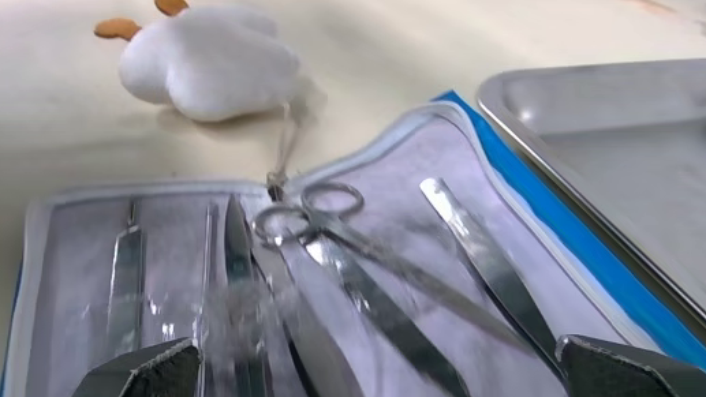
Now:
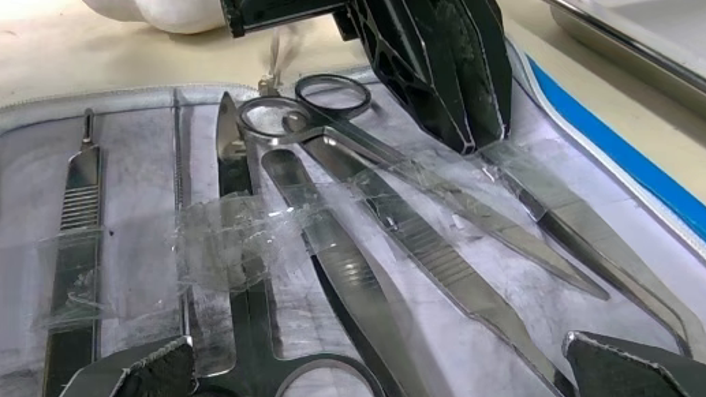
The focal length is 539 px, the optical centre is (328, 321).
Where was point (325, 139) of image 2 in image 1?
[320, 236]
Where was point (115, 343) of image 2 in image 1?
hidden
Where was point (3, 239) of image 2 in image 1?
[61, 301]
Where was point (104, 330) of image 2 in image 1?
hidden
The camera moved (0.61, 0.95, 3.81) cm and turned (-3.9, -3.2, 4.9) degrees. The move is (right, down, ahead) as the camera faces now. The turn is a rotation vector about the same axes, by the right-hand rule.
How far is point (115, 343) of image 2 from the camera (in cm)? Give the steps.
Same point in image 1: hidden, so can't triangulate
Depth ≈ 10.8 cm
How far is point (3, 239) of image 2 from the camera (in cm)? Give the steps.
Same point in image 1: (61, 301)
Lens distortion: small
With the camera's turn undone = (61, 301) rotated by (3.9, 3.2, -4.9) degrees = (94, 286)
Parallax in x = 94 - 3 = 91 px
Pixels from centre = 94 - 328 = -234 px
Depth = (focal length * move right - pixels from centre * move ahead) / parallax = (539 * 0.61 - (-234) * 3.81) / 91 = (328.79 - (-891.54)) / 91 = 1220.33 / 91 = 13.4 cm
